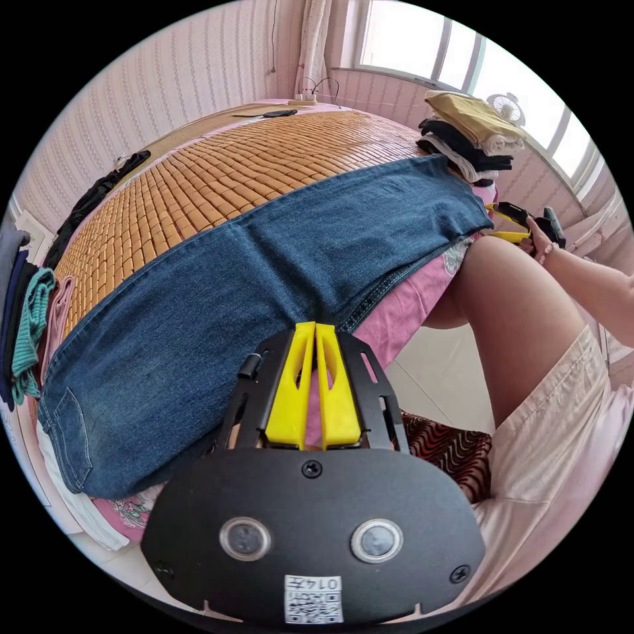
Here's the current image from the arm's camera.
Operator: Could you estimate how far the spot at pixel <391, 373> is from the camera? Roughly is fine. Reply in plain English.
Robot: Maybe 716 mm.
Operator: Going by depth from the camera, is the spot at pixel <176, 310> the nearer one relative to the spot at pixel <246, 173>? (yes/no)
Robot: Yes.
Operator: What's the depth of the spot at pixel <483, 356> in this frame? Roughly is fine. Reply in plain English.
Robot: Depth: 249 mm.
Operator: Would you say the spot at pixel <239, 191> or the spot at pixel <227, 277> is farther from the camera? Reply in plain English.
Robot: That's the spot at pixel <239, 191>.
